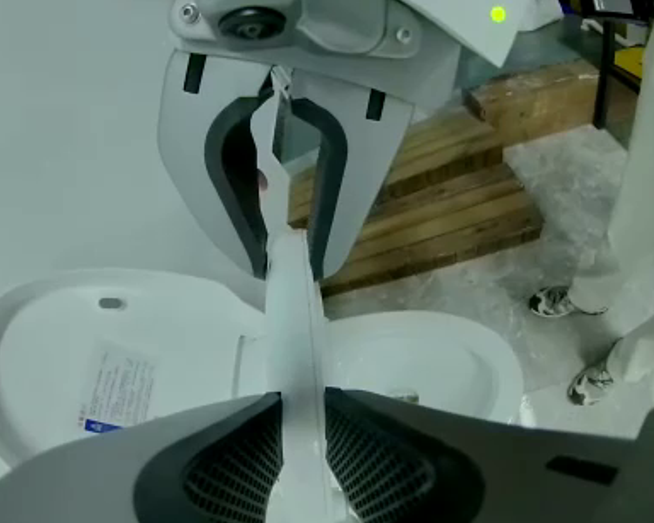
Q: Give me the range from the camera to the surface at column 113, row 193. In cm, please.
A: Roughly 44 centimeters.
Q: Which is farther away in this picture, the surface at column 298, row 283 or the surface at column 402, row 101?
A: The surface at column 298, row 283.
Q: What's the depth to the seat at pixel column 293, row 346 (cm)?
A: Roughly 12 centimeters.
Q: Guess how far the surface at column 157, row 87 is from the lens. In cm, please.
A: Roughly 60 centimeters.
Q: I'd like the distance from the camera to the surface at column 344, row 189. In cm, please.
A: Roughly 11 centimeters.
